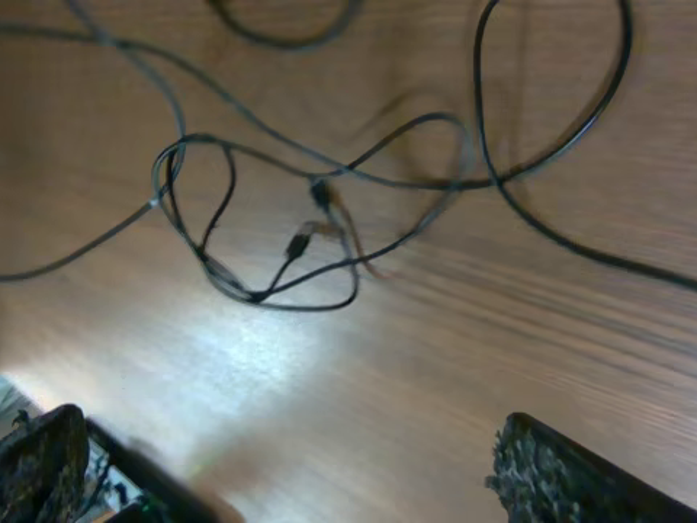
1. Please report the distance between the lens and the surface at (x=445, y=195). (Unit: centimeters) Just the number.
28.9
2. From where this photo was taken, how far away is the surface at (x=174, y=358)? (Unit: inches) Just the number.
18.8
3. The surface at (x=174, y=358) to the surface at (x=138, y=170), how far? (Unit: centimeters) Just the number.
19.6
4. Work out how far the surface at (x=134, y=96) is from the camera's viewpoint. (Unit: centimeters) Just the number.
43.1
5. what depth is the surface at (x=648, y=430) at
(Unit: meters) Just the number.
0.256
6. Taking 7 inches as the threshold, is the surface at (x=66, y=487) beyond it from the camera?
No.
